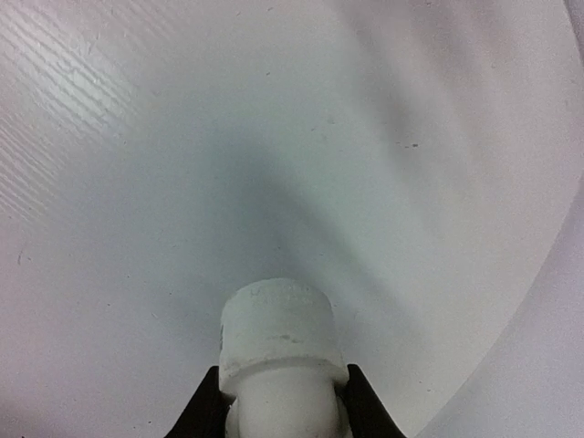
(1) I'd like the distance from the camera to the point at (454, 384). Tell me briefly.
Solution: Relative to the camera, the point at (454, 384) sits at a depth of 15.5 in.
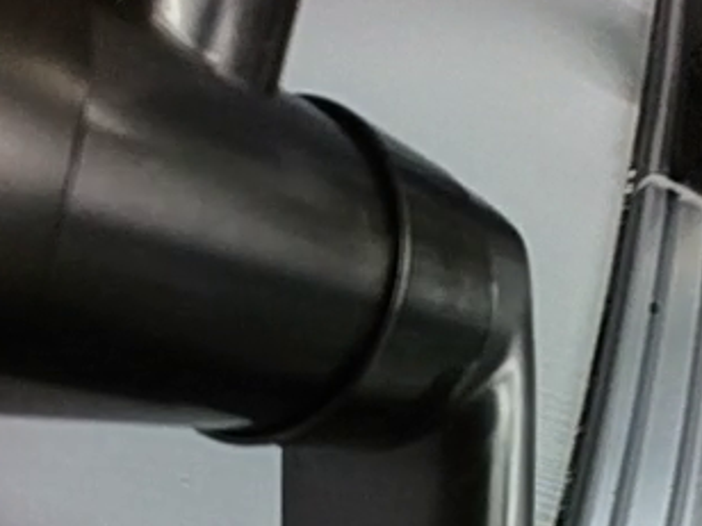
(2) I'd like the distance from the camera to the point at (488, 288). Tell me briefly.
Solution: Relative to the camera, the point at (488, 288) sits at a depth of 2.6 in.
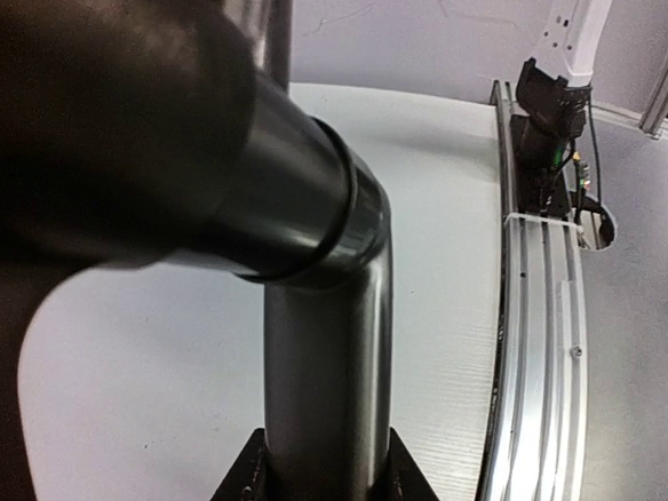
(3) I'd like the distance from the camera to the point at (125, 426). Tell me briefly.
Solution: Relative to the camera, the point at (125, 426) sits at a depth of 13.1 in.
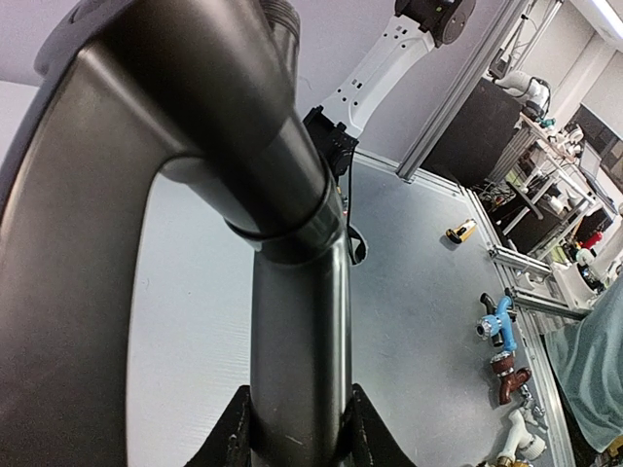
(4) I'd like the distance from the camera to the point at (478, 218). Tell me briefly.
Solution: Relative to the camera, the point at (478, 218) sits at a depth of 31.3 in.
